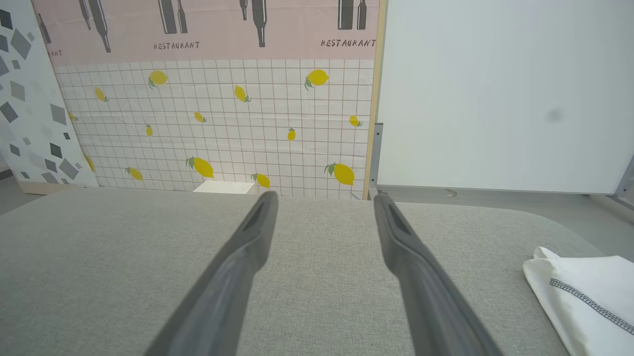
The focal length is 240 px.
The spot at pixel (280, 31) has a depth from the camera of 0.790 metres.
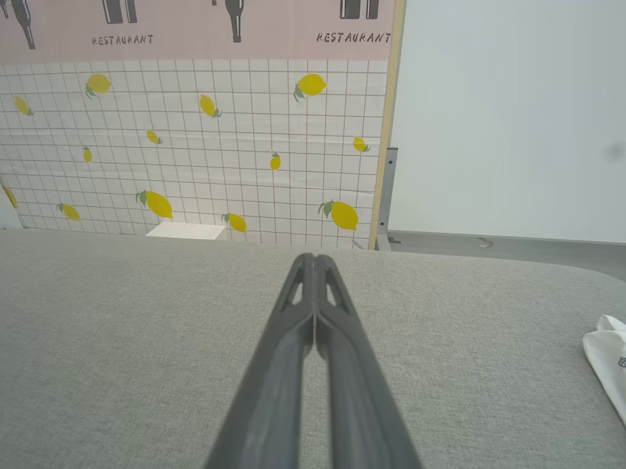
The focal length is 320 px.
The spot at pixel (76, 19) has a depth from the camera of 0.791 metres.
